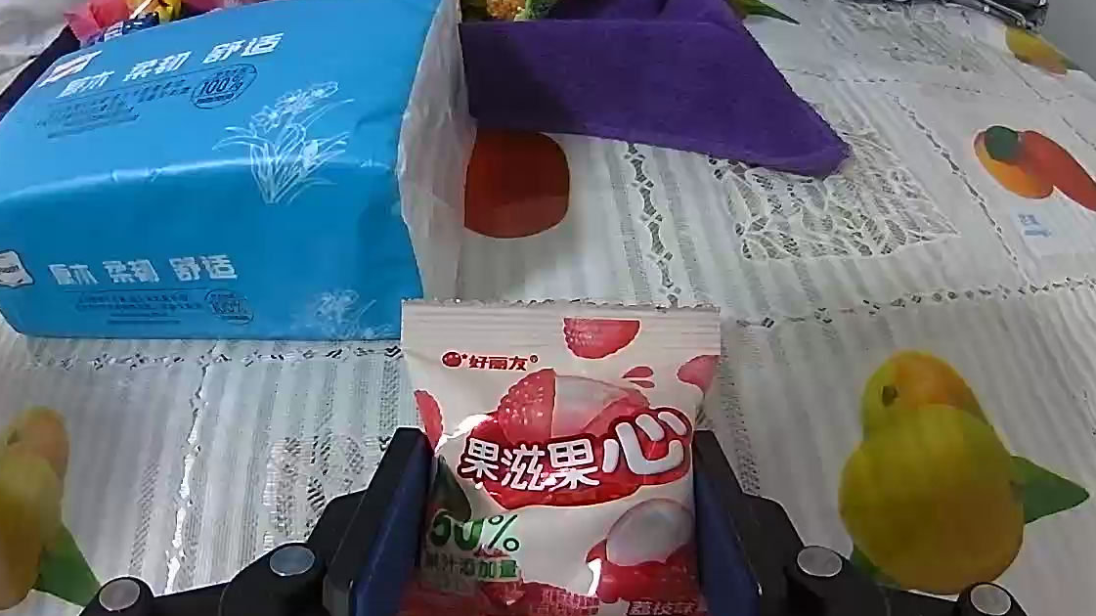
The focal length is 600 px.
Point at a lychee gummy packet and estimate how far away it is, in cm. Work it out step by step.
Position in the image: (559, 415)
Edge pixels: (433, 483), (693, 485)
Span in pixels = √((693 - 433)² + (485 - 483)²) = 260 px
Actual span ≈ 4.6 cm
Depth = focal length × actual span / span in pixels = 600 × 4.6 / 260 = 10.6 cm
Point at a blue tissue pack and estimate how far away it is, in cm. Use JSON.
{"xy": [244, 172], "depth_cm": 10.4}
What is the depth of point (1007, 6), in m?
0.282
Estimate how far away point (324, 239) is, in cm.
11.6
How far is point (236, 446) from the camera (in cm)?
12.4
